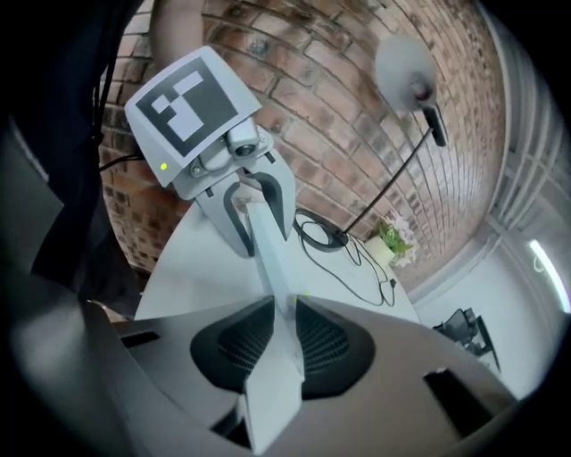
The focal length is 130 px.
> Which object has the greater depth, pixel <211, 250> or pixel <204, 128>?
pixel <211, 250>
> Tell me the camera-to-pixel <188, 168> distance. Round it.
10 centimeters
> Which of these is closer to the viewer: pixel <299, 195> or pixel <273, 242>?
pixel <273, 242>
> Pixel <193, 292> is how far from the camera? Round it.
11 centimeters
